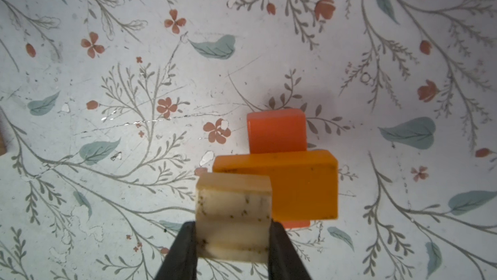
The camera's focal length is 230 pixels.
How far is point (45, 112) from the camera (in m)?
0.152
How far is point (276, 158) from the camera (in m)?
0.107
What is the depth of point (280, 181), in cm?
10.2
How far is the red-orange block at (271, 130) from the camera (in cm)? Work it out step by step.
Physical size: about 3.0 cm
Edge pixels: (247, 132), (306, 129)
Size in pixels = sqrt((306 - 247)^2 + (132 - 129)^2) = 59 px
Distance = focal length * physical size / size in pixels = 230 * 3.0 / 59 = 11.7 cm
